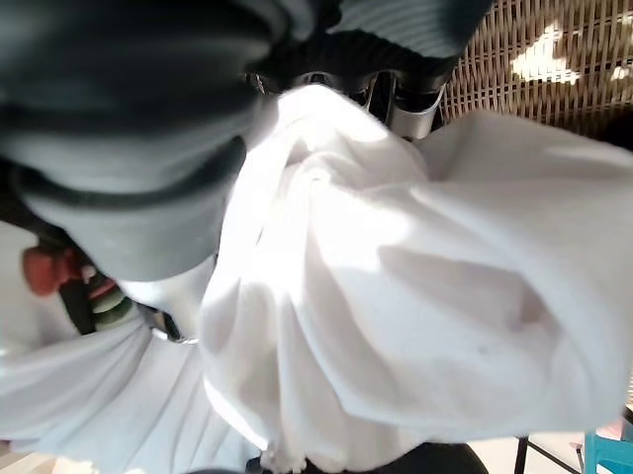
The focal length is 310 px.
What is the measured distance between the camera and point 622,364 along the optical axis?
81 millimetres

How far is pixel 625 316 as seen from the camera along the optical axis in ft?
0.26

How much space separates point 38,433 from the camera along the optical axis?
4.54 inches

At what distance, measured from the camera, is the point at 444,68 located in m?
0.09

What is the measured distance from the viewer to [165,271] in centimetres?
10.3

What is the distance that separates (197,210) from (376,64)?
0.07 m

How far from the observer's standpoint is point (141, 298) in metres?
0.11

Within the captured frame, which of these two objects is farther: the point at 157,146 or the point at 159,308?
the point at 159,308

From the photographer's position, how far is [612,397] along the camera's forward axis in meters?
0.08

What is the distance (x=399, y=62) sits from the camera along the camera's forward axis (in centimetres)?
9.0

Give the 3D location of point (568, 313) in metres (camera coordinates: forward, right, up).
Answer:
(0.081, 0.069, -0.016)

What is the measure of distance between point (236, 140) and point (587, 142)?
0.11 metres

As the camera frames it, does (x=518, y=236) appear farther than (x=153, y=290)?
No

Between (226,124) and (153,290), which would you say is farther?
(153,290)

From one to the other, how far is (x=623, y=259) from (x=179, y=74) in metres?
0.12

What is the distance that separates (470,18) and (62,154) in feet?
0.32

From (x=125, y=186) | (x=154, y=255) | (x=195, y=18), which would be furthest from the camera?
(x=154, y=255)

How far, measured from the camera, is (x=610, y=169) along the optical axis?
9.4 cm

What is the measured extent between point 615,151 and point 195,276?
141 mm

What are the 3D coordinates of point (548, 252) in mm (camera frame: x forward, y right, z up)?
(81, 64, 0)

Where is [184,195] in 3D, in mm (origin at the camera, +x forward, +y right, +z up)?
(77, -29, 14)

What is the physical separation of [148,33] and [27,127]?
0.03 metres

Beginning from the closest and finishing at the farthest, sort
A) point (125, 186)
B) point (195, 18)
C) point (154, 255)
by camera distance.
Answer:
point (195, 18)
point (125, 186)
point (154, 255)
